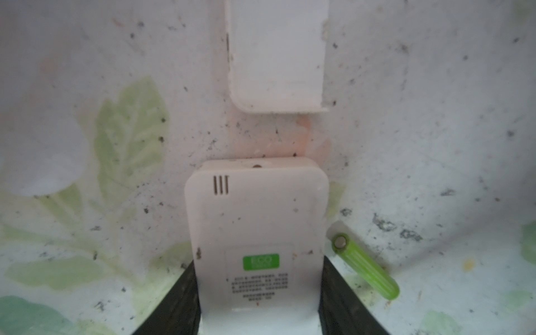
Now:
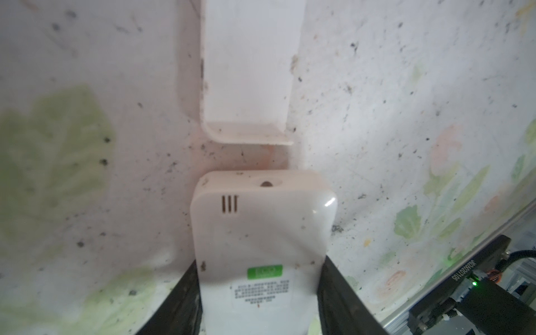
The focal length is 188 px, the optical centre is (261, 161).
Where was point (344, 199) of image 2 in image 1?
[417, 193]
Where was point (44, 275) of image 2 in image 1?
[124, 234]
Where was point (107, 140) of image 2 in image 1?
[163, 120]
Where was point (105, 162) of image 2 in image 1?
[162, 139]
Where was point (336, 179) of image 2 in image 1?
[399, 166]
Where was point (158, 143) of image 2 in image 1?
[200, 121]
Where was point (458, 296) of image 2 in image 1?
out of view
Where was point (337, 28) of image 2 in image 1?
out of view
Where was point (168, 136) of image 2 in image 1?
[207, 114]
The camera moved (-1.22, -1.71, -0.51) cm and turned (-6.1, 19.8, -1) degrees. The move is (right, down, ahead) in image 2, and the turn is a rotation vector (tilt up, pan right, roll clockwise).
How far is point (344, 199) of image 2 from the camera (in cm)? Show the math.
In image 1: (417, 193)
Lens distortion: small
Corrected for the turn = (417, 193) rotated by (6.1, -19.8, 1) degrees = (328, 170)
Shift in y = 170 - 199 = -29 px
Pixels from centre = 170 - 161 = 9 px
Depth = (focal length * move down - pixels from centre * move ahead) / shift = (188 * (-1.71) - 9 * (-0.51)) / (-29) = (-321.48 - (-4.59)) / (-29) = -316.89 / (-29) = 10.9 cm
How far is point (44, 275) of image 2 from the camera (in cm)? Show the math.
In image 1: (124, 234)
Lens distortion: small, but non-square pixels can throw off triangulation
Depth by eye ≈ 7.1 cm
